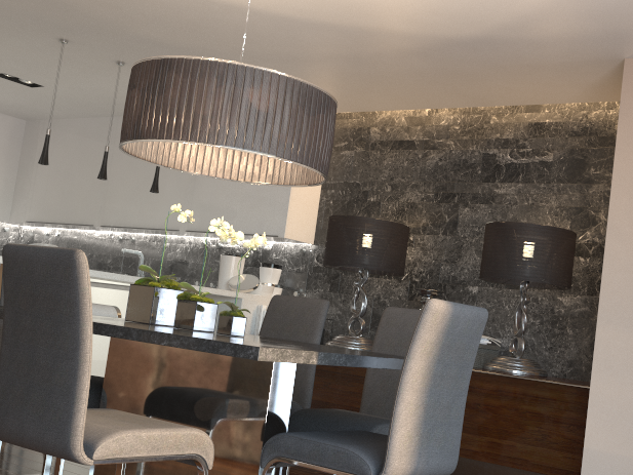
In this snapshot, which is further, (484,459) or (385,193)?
(385,193)

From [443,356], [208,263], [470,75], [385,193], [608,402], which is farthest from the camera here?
[208,263]

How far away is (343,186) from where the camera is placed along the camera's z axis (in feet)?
23.7

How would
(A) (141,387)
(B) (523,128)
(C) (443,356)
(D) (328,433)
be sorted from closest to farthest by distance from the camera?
1. (C) (443,356)
2. (D) (328,433)
3. (A) (141,387)
4. (B) (523,128)

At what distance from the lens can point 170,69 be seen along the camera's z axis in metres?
3.29

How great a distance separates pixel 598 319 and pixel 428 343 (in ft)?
7.56

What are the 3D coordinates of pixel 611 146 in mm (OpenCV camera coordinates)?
(1953, -608, 5806)

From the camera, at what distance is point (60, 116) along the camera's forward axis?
29.7ft

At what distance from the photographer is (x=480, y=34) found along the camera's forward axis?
15.8ft

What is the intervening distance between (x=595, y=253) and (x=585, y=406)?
4.05 feet

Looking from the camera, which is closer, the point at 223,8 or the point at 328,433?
the point at 328,433

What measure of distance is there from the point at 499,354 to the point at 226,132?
3.48 meters

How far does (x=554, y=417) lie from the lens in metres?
5.04

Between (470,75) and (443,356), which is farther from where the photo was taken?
(470,75)

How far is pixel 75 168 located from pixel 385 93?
375 centimetres

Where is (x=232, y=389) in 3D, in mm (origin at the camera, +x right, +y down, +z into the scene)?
(-298, 545, 3292)

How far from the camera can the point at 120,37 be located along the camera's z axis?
6004mm

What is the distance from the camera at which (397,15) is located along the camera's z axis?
4.76 meters

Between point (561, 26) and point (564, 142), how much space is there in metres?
1.65

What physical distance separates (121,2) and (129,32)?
56 cm

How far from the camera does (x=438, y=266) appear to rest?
6534 millimetres

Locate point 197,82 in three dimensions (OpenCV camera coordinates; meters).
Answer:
(-0.41, -0.54, 3.25)

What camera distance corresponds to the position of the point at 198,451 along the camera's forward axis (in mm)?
2789
